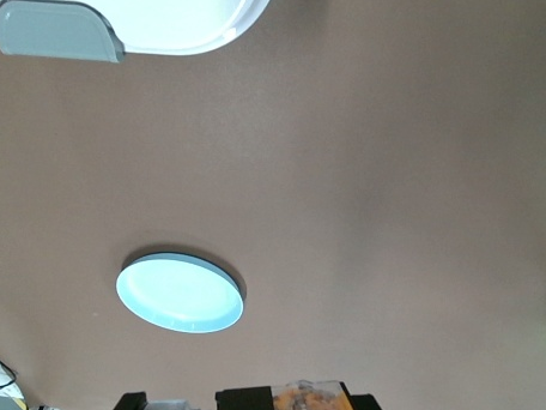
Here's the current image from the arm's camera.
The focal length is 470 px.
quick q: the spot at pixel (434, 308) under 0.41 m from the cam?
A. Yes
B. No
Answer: B.
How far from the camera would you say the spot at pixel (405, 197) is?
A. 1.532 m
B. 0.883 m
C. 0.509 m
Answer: C.
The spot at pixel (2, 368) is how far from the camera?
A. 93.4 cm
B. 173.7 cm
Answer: A.
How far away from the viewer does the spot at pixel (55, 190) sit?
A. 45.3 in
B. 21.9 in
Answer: B.
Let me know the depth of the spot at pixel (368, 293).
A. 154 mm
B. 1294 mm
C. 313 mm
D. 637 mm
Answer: D.
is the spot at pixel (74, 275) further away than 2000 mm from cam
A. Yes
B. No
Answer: B.
